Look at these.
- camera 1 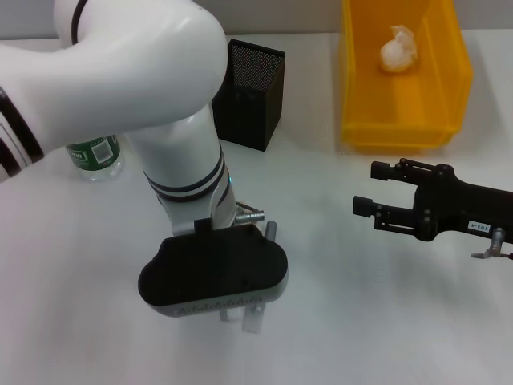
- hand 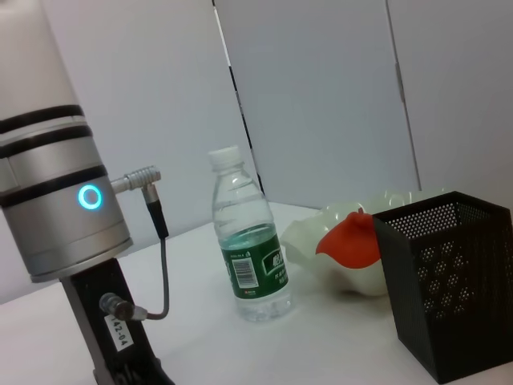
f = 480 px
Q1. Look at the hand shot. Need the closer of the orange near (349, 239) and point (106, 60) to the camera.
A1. orange near (349, 239)

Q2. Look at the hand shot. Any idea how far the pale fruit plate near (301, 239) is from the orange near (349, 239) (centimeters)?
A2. 9.6

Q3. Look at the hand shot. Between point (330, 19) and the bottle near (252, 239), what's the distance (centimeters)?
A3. 35.6

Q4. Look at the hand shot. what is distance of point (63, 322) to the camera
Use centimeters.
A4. 62.6

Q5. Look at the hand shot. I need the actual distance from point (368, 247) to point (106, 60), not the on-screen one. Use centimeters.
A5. 57.9

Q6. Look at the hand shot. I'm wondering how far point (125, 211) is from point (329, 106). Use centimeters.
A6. 40.9

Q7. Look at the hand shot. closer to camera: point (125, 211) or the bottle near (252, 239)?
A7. bottle near (252, 239)

